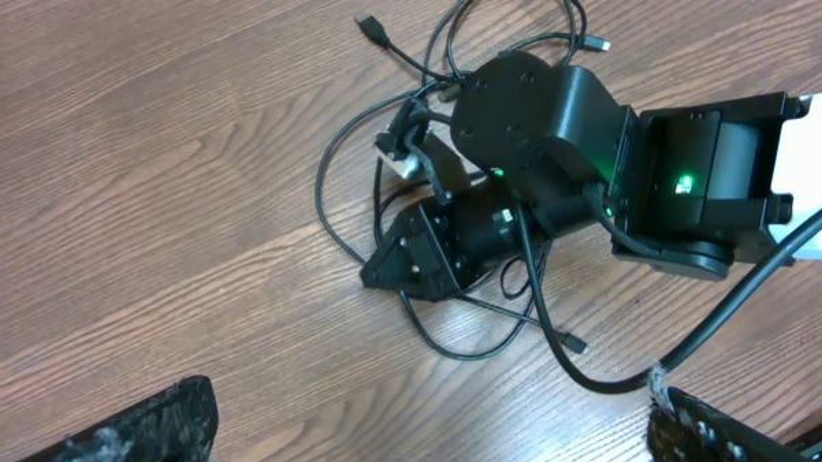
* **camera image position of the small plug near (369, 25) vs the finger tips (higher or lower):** higher
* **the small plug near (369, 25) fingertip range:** 434 mm
